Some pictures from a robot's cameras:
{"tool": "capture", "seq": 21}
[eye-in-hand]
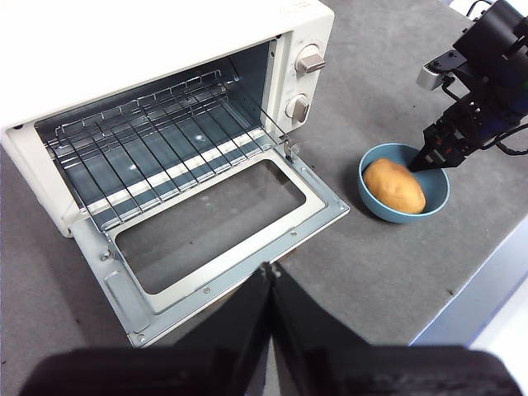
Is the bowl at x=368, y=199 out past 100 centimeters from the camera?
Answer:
No.
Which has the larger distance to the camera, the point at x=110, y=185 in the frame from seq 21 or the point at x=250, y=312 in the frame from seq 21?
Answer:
The point at x=110, y=185 in the frame from seq 21.
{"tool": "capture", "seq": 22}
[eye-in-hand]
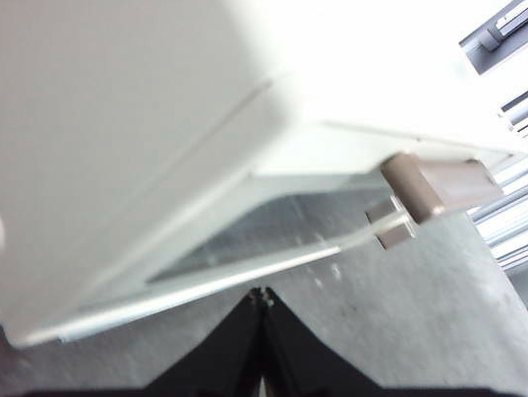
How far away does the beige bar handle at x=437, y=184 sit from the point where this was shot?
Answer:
~18 centimeters.
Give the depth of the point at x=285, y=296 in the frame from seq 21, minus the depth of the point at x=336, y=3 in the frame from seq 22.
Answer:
-6 centimeters.
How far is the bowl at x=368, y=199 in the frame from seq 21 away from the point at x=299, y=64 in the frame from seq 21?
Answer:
~19 centimeters.
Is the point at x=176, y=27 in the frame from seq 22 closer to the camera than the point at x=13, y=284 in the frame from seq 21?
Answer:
Yes.
